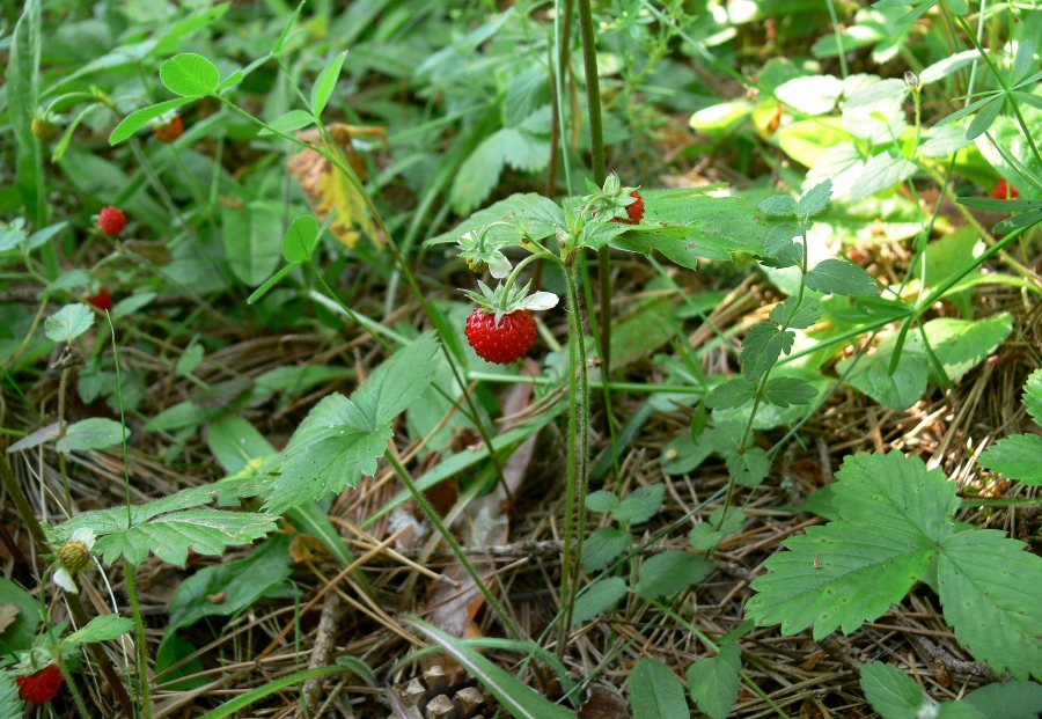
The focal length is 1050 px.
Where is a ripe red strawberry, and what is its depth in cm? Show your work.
Position in the image: (500, 335)
Edges: (467, 332), (534, 337)
Size in pixels = √((534 - 467)² + (337 - 332)²) = 67 px
Physical size ≈ 1.2 cm
Distance = focal length · physical size / size in pixels = 1050 · 1.2 / 67 = 18.8 cm
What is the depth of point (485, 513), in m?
0.262
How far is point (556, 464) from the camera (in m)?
0.269
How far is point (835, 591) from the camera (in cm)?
18.6
